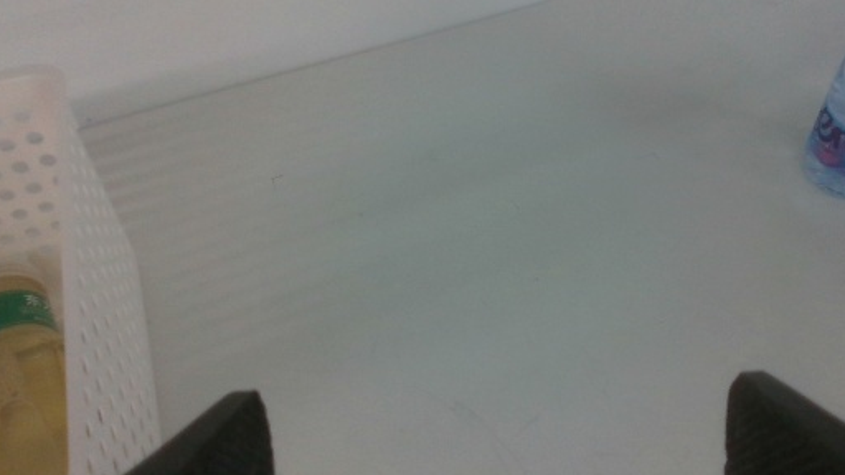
- The yellow tea bottle located at x=4, y=409 sits on which side of the fingers, left or right? Tell me briefly.
- Going by the photo, left.
- How far ahead along the tool axis is the yellow tea bottle located at x=4, y=409 from the TCP in centimetres? Tell me briefly.
- 20 centimetres forward.
